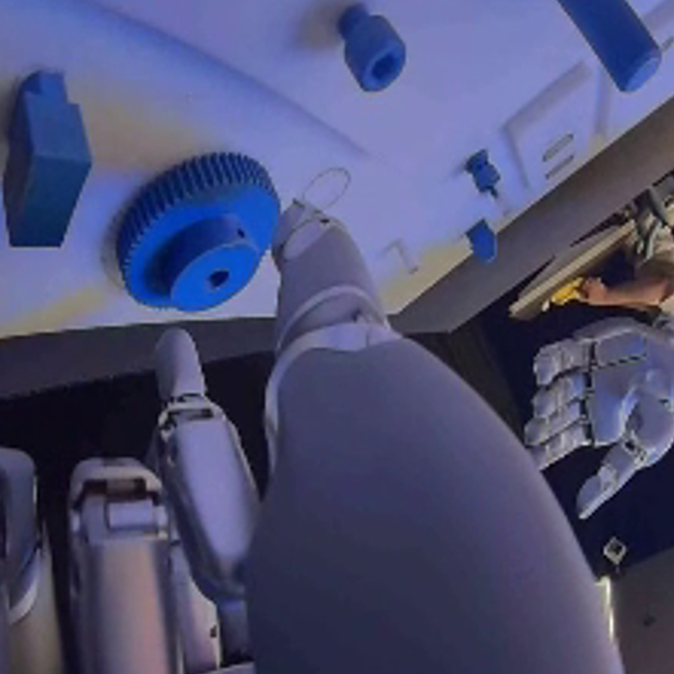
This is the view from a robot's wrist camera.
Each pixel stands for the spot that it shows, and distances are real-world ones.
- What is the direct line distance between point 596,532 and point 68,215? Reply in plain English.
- About 107.1 in, straight-line.
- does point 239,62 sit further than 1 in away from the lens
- yes
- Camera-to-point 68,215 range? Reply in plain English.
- That's 2.9 in.
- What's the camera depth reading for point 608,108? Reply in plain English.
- 8.9 in, roughly.
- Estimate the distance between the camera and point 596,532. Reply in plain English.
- It's 81.6 in away.
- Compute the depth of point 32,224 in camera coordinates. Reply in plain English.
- The depth is 2.7 in.
